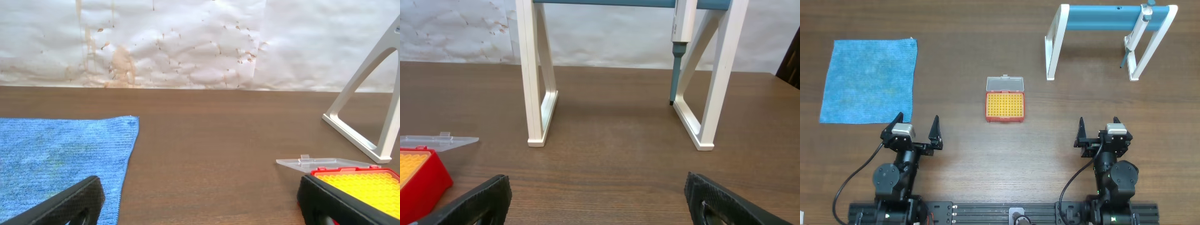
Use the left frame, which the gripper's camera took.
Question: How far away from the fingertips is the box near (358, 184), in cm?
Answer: Around 28.7 cm to the box near (358, 184).

